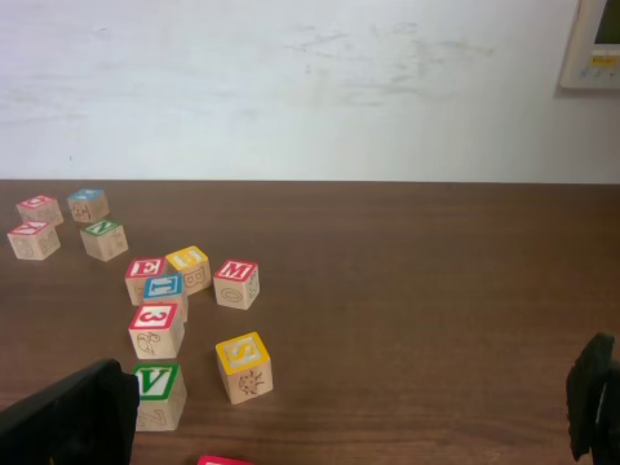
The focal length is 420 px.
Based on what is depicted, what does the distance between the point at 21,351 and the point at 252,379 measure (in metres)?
0.19

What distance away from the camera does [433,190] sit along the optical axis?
60.2cm

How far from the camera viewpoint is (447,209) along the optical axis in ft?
1.79

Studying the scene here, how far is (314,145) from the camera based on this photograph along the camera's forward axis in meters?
0.60

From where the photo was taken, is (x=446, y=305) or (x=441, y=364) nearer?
(x=441, y=364)

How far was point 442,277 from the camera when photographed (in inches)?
16.39

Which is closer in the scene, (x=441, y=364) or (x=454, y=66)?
(x=441, y=364)

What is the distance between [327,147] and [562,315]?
1.213 ft

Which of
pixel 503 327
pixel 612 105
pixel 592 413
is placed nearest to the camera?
pixel 592 413

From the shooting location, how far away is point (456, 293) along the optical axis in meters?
0.39

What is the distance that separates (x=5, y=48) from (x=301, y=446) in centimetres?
60.0

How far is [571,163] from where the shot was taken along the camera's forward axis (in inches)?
23.84

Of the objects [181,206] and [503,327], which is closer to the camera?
[503,327]

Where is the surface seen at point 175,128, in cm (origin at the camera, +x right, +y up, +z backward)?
(-18.8, 14.5, -59.5)

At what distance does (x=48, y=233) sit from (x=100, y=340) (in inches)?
6.91

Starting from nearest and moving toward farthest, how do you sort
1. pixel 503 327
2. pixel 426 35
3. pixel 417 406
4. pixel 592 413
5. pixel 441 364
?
pixel 592 413 → pixel 417 406 → pixel 441 364 → pixel 503 327 → pixel 426 35

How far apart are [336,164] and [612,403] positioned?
1.826 ft

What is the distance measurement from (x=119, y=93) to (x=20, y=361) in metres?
0.38

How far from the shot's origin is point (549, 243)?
46.9 centimetres

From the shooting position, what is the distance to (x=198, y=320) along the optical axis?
366 mm

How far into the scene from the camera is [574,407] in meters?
0.09

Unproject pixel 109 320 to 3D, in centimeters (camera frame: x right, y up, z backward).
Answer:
(-17.2, -7.6, -36.7)

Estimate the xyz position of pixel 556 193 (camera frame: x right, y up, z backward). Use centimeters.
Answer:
(36.0, 5.7, -59.2)
